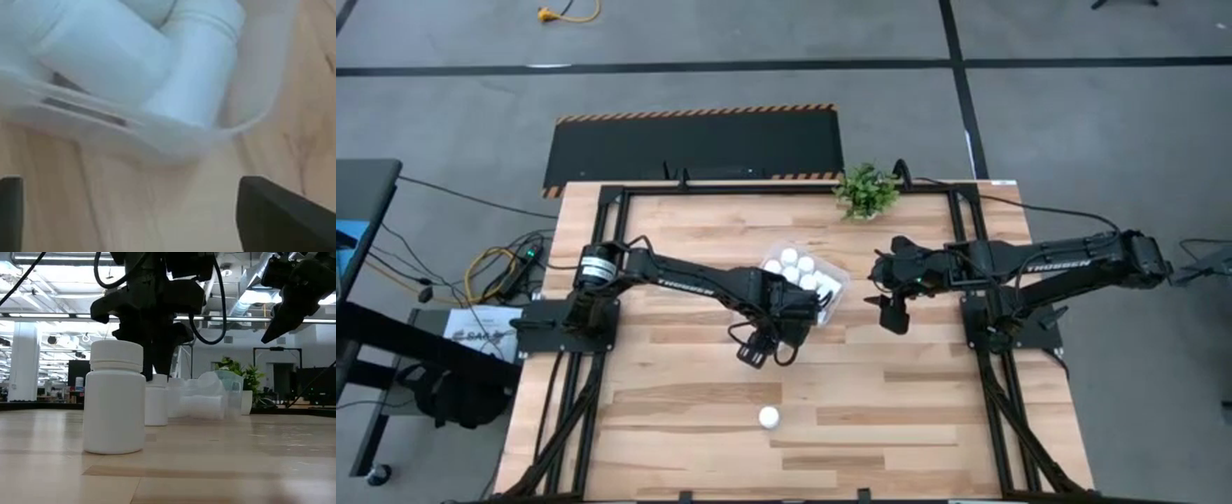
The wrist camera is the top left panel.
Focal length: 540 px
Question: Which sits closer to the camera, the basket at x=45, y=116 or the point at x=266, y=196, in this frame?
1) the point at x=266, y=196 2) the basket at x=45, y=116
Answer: 1) the point at x=266, y=196

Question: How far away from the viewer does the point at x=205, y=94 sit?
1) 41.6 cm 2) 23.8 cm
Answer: 2) 23.8 cm

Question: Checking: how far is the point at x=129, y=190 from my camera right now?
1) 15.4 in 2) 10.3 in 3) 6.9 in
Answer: 2) 10.3 in

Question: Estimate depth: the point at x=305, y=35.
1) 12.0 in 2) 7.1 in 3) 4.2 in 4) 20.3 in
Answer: 1) 12.0 in

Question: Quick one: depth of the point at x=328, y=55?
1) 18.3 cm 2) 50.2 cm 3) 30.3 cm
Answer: 3) 30.3 cm

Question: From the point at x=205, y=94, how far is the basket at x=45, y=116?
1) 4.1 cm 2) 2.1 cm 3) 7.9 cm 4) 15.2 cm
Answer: 3) 7.9 cm

